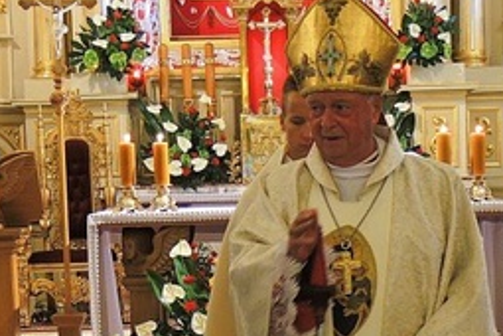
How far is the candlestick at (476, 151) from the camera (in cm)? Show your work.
Edges: (477, 123), (477, 179)
Actual span: about 37.4 cm
Apparent span = 179 - 123 = 56 px
Focal length: about 1190 px
Depth = focal length * actual span / apparent span = 1190 * 37.4 / 56 = 794.8 cm
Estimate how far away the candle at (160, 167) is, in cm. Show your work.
Edges: (160, 140), (162, 189)
Actual span: about 32.9 cm
Apparent span = sqrt((162 - 160)^2 + (189 - 140)^2) = 49 px
Depth = focal length * actual span / apparent span = 1190 * 32.9 / 49 = 799.0 cm
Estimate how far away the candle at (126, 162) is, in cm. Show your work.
Edges: (126, 135), (128, 189)
Actual span: about 34.9 cm
Apparent span = sqrt((128 - 126)^2 + (189 - 135)^2) = 54 px
Depth = focal length * actual span / apparent span = 1190 * 34.9 / 54 = 769.1 cm
